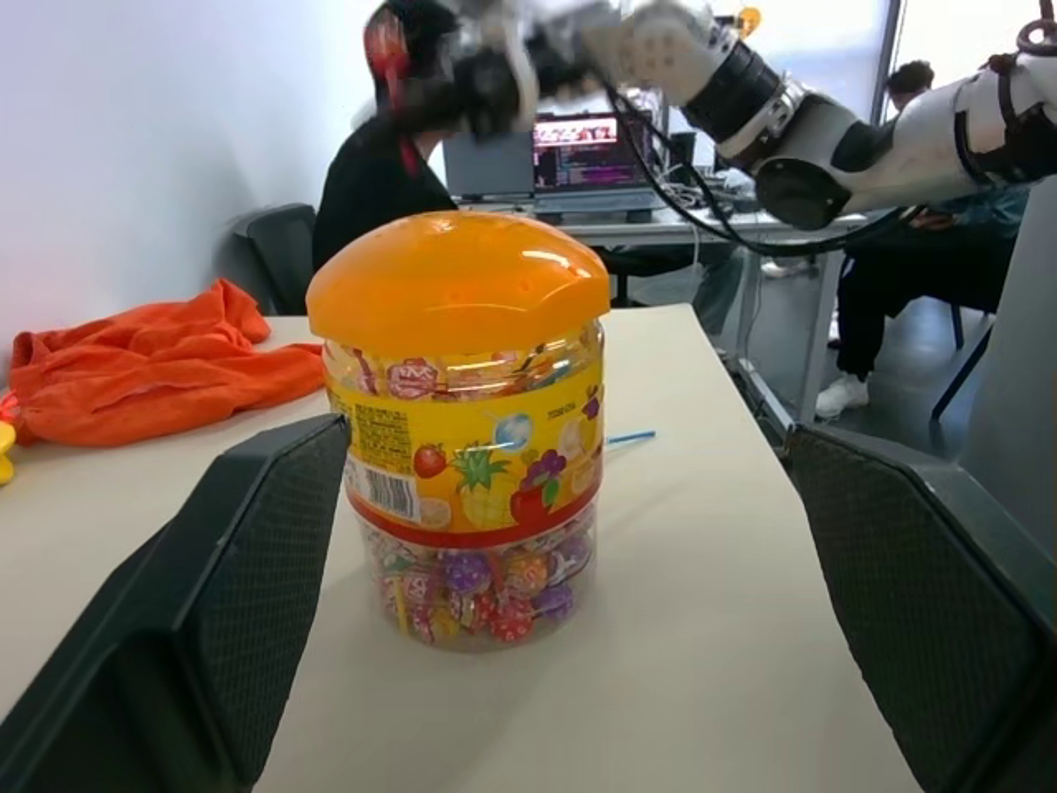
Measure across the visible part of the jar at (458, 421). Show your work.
True size ~ 20.1 cm
Edges: (458, 212), (458, 646)
Apparent size = 646 - 212 = 434 px
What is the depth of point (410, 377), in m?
0.26
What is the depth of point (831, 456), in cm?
9.0
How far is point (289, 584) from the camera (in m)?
0.07
